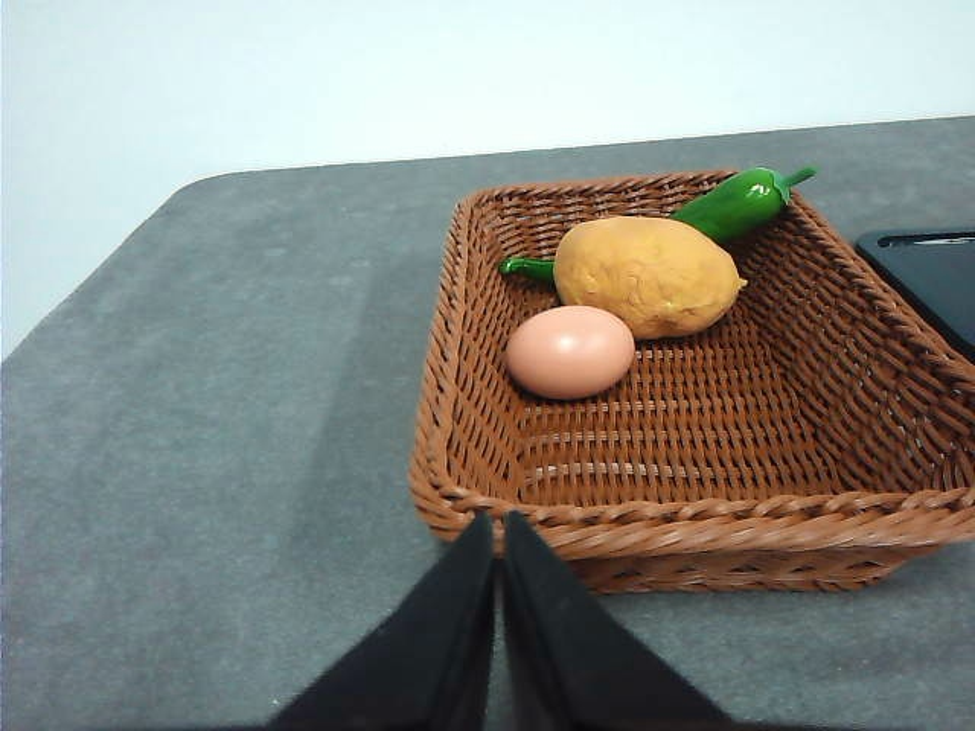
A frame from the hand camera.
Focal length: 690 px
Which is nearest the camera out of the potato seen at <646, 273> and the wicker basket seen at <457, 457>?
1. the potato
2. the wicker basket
2
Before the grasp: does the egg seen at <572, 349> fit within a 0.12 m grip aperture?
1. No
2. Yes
2
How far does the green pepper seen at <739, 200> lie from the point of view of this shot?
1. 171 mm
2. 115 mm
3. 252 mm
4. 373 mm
4
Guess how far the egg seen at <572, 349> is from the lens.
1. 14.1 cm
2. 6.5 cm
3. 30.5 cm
3
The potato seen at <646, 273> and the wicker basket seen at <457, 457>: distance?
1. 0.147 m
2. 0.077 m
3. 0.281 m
1
